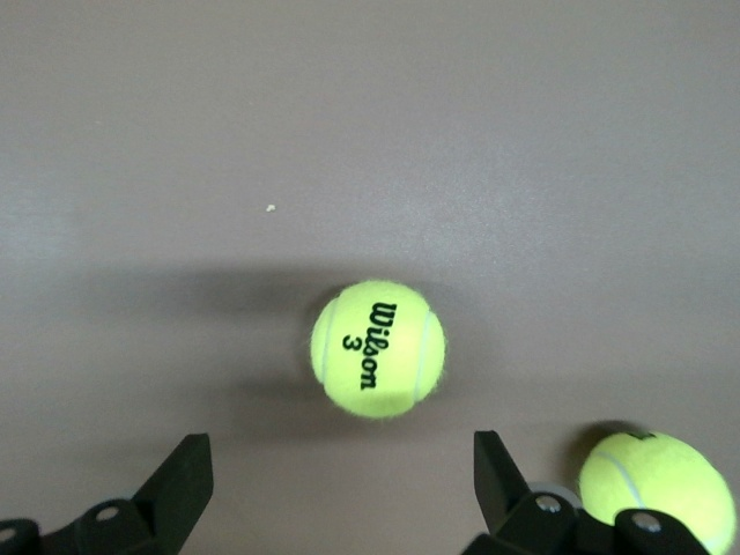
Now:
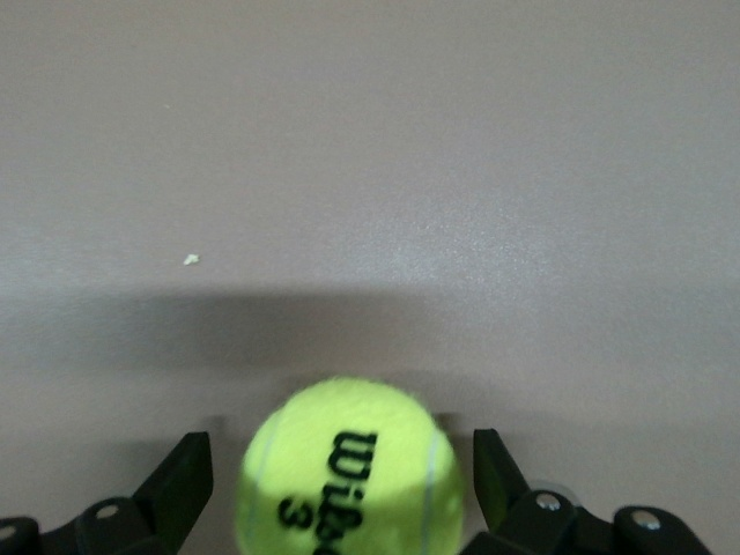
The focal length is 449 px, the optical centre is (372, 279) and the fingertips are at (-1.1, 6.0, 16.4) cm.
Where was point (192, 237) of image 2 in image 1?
[270, 193]
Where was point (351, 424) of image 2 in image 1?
[381, 299]
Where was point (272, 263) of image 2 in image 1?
[324, 210]
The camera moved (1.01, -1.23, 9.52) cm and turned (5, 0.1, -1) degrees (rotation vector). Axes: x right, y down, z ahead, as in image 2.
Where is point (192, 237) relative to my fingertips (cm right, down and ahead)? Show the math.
In image 1: (270, 193)
Lens distortion: small
With the camera's turn undone = (270, 193) rotated by (-5, -0.1, 1) degrees = (272, 231)
Disparity in x = 272 - 192 = 80 px
Pixels from centre = 272 - 372 = -100 px
Depth = (focal length · move right - pixels from centre · move ahead) / disparity = (449 · 1.01 - (-100) · 9.52) / 80 = (453.49 - (-952)) / 80 = 1405.49 / 80 = 17.6 cm
Right of the camera = (x - centre x) · depth / focal length = (192 - 372) · 17.6 / 449 = -7.1 cm
Down from the camera = (y - centre y) · depth / focal length = (237 - 279) · 17.6 / 449 = -1.6 cm
From the fingertips = (right, down, depth) - fingertips = (-7.1, -1.6, 17.6) - (-1.1, 6.0, 16.4) = (-6.0, -7.6, 1.2) cm
Between the fingers? no
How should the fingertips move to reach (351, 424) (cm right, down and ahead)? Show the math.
In image 1: (381, 299)
Lens distortion: small
With the camera's turn undone = (381, 299) rotated by (-5, -0.1, 1) degrees = (380, 339)
Disparity in y = 339 - 424 = -85 px
Pixels from centre = 339 - 279 = 60 px
Depth = (focal length · move down - pixels from centre · move ahead) / disparity = (449 · (-1.23) - 60 · 9.52) / (-85) = (-552.27 - 571.2) / (-85) = -1123.47 / (-85) = 13.2 cm
Right of the camera = (x - centre x) · depth / focal length = (351 - 372) · 13.2 / 449 = -0.6 cm
Down from the camera = (y - centre y) · depth / focal length = (424 - 279) · 13.2 / 449 = 4.3 cm
From the fingertips = (right, down, depth) - fingertips = (-0.6, 4.3, 13.2) - (-1.1, 6.0, 16.4) = (0.5, -1.7, -3.2) cm
Between the fingers? no
